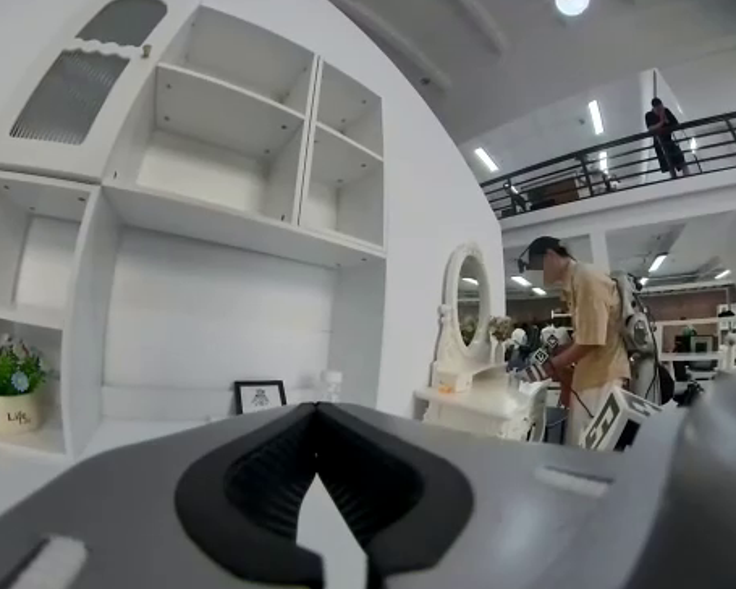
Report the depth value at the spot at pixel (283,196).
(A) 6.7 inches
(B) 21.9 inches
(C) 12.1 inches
B
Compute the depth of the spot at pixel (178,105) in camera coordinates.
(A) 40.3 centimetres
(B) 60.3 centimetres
A
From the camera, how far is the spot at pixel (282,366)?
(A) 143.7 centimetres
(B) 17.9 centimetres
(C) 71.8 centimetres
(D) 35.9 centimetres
C
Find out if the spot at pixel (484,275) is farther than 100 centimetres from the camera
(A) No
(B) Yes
B
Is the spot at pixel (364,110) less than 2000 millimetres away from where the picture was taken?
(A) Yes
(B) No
A
